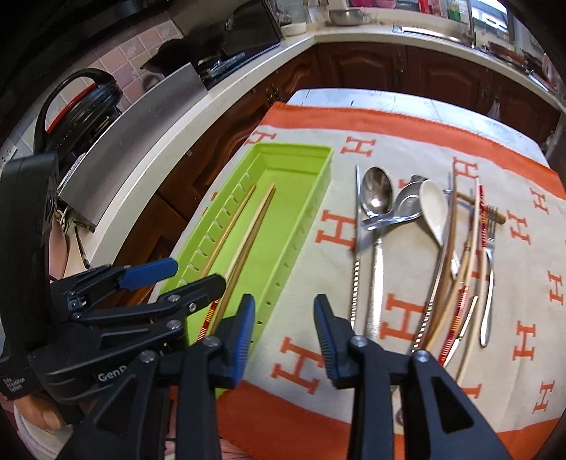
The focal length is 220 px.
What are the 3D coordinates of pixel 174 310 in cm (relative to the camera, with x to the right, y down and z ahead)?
(-6.0, 3.6, 10.4)

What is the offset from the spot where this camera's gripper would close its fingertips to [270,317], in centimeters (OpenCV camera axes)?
(-1.4, 3.9, 8.3)

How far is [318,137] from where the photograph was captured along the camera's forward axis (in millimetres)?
325

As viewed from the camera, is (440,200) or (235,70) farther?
(235,70)

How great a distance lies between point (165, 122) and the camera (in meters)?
0.311

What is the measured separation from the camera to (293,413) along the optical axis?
158 millimetres

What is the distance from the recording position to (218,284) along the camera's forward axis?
0.479 ft

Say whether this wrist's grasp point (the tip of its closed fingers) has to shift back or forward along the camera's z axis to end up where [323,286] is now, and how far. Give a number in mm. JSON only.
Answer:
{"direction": "forward", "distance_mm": 84}

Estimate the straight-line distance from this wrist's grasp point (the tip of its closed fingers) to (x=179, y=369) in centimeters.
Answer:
7.7

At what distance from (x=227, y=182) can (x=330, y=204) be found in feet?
0.430

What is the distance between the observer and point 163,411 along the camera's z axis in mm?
53

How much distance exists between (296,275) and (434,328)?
0.498ft

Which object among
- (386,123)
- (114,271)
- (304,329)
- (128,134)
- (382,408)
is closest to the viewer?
(382,408)

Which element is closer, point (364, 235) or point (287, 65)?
point (364, 235)

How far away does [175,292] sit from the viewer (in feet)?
0.382

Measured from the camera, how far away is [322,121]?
13.60 inches

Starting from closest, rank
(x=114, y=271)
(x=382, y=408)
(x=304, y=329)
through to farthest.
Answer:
(x=382, y=408), (x=114, y=271), (x=304, y=329)

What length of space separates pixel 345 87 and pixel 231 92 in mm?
621

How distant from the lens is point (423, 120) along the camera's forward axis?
0.937ft

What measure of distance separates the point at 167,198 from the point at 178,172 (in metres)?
0.051

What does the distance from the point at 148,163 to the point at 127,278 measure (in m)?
0.222

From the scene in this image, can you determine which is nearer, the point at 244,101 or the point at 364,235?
the point at 364,235

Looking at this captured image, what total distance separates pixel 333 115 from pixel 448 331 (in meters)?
0.382

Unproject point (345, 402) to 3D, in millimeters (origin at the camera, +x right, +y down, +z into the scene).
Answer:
(56, 143, 151)

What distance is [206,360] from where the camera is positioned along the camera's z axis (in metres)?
0.068

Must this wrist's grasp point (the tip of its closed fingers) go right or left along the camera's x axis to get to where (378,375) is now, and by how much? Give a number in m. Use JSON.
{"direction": "right", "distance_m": 0.031}

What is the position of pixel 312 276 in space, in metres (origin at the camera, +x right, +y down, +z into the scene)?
(0.030, 0.033, 0.221)
